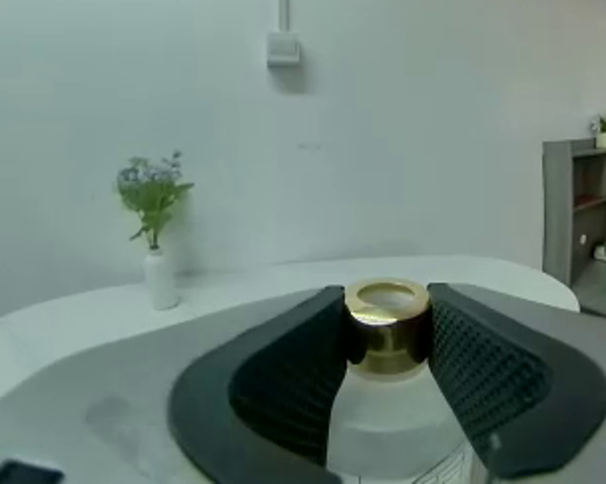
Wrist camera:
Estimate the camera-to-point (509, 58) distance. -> approx. 741mm
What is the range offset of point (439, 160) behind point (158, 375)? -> approx. 744mm
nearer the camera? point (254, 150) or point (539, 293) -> point (539, 293)
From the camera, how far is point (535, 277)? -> approx. 539mm
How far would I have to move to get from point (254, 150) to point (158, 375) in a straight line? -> approx. 728mm
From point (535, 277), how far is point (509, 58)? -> approx. 776mm
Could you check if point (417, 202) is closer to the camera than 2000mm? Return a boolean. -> true
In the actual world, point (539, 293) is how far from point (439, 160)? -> approx. 488mm
